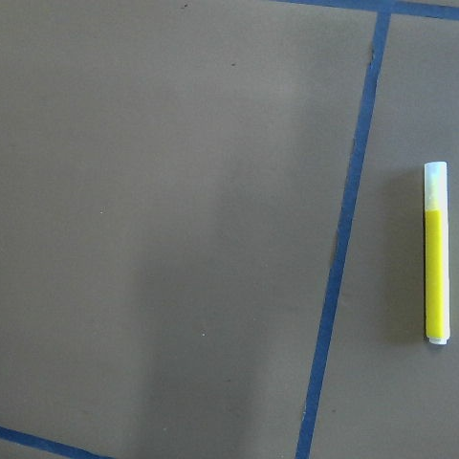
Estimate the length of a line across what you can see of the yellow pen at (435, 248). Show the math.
Actual size ~ 13.2 cm
Edge pixels: (434, 162), (437, 343)
Apparent size = sqrt((437 - 434)**2 + (343 - 162)**2) = 181 px
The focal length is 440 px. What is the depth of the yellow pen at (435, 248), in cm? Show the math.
Depth = focal length * actual size / apparent size = 440 * 13.2 / 181 = 32.1 cm
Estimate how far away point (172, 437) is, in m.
0.353
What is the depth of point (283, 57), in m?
0.351
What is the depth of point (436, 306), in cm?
32.2
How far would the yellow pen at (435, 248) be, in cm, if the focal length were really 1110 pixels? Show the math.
Depth = focal length * actual size / apparent size = 1110 * 13.2 / 181 = 81.0 cm
